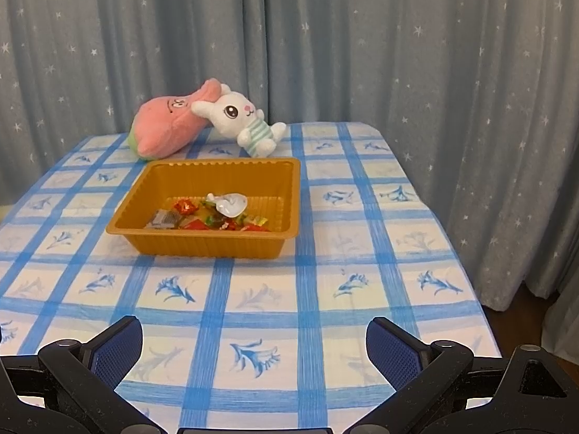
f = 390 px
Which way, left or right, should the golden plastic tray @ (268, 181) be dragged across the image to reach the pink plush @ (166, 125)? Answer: left
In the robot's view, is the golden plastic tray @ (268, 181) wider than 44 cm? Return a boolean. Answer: false
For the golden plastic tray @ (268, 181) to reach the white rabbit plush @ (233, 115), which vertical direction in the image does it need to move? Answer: up
